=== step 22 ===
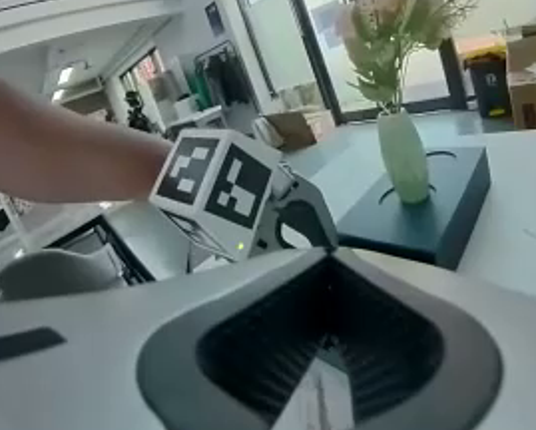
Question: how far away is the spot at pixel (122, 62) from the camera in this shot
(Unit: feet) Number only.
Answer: 18.8

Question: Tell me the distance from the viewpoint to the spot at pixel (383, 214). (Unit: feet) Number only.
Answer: 1.3

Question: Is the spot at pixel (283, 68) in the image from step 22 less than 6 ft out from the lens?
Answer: No

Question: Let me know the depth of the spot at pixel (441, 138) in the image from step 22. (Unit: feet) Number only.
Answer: 7.4

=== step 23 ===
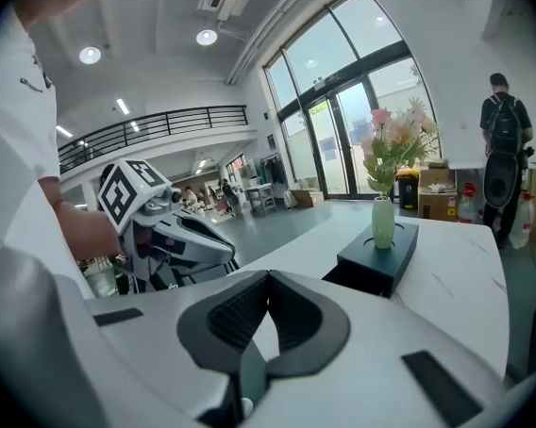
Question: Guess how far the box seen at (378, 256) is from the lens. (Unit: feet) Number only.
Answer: 0.9

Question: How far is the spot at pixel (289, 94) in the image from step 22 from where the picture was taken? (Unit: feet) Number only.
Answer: 12.9

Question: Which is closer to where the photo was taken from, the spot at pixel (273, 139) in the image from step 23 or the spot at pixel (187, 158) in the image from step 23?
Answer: spot at pixel (273, 139) in the image from step 23

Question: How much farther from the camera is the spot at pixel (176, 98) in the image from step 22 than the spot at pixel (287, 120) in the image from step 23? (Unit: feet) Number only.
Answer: 3.8

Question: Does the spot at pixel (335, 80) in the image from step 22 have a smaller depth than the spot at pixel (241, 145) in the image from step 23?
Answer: Yes

